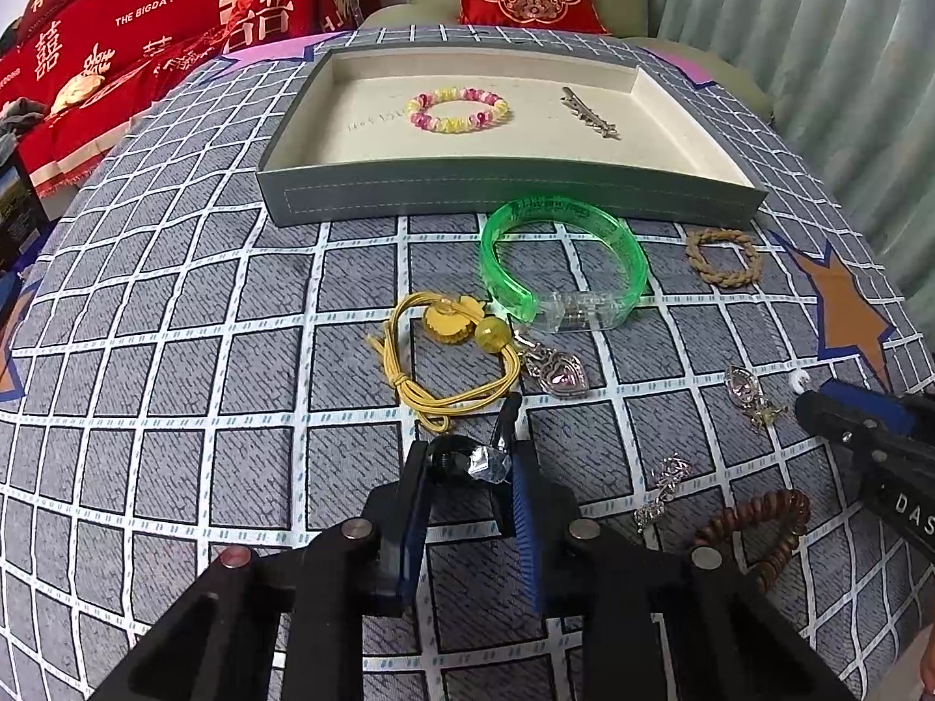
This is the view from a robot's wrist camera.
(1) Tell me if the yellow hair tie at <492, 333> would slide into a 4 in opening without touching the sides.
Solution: Yes
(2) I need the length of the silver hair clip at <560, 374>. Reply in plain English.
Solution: Looks like 1.1 in.
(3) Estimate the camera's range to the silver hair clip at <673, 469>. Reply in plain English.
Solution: It's about 5.2 in away.
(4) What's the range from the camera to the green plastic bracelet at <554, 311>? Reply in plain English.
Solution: Maybe 6.0 in.
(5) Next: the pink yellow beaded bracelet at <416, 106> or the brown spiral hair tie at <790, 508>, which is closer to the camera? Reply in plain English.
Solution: The brown spiral hair tie sits closer.
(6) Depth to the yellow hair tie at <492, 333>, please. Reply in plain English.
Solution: 5.8 in from the camera.
